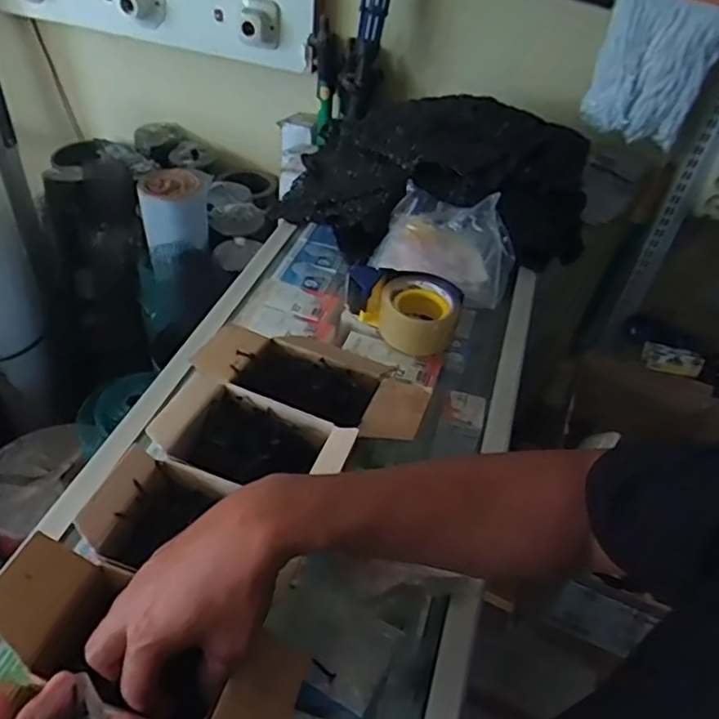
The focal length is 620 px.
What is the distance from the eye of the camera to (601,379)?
3.644ft

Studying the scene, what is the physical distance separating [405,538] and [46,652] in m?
0.246

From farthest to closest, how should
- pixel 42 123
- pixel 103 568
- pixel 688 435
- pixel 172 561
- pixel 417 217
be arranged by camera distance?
pixel 42 123 → pixel 688 435 → pixel 417 217 → pixel 103 568 → pixel 172 561

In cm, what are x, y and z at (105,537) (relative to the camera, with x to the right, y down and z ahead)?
(-18.9, 13.2, 46.1)

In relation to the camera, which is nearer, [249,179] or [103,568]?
[103,568]

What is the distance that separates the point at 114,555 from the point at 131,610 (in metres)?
0.099

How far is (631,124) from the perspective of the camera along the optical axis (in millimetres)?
1099

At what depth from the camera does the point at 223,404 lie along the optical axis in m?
0.570

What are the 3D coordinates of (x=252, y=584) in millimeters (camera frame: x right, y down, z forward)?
(-64, 133, 366)

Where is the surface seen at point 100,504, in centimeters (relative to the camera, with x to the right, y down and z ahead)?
(-19.6, 11.0, 46.8)

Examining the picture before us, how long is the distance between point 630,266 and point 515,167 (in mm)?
546

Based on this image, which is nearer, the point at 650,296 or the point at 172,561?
the point at 172,561

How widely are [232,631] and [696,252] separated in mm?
1256

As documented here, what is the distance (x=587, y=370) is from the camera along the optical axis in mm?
1112

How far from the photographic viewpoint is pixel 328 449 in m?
0.550

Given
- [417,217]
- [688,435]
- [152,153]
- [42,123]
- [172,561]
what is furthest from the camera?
[42,123]

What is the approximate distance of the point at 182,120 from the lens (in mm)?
1554

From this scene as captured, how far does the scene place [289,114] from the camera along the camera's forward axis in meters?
1.409

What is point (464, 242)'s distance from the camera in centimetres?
90.9

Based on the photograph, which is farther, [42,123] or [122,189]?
[42,123]

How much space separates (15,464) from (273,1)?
1061mm

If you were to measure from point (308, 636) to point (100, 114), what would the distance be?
5.108 feet

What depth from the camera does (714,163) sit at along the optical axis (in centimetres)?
118.0
